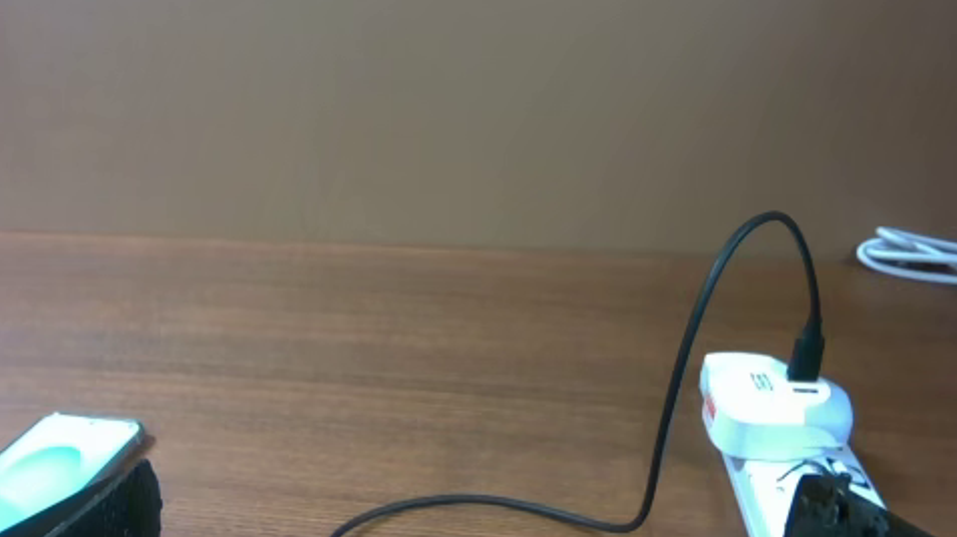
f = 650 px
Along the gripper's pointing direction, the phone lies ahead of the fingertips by 21.7 cm.
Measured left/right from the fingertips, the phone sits 23.0 cm to the left.
